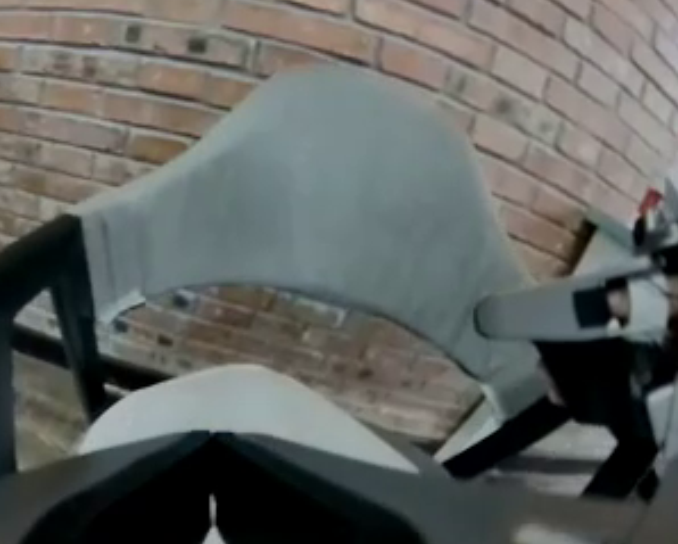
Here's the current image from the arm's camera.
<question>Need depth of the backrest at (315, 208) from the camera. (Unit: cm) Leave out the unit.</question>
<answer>38.7</answer>
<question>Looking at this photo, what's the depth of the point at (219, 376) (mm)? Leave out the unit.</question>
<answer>347</answer>
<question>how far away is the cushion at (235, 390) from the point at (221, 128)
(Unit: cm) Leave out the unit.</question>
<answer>27.2</answer>
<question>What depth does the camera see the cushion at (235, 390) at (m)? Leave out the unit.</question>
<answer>0.339</answer>
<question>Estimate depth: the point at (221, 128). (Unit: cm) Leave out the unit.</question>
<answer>30.8</answer>
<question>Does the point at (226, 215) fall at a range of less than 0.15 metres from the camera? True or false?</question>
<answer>false</answer>
